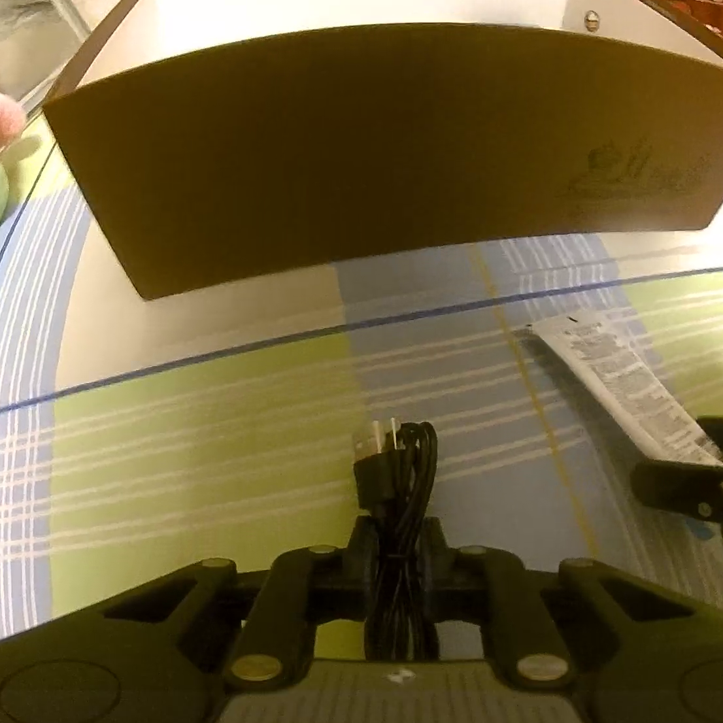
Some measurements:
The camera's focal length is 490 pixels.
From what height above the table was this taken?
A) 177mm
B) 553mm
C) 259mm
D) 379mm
A) 177mm
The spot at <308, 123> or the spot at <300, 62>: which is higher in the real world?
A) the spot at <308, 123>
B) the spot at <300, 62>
B) the spot at <300, 62>
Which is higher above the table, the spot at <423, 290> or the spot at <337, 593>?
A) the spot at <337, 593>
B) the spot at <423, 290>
A) the spot at <337, 593>
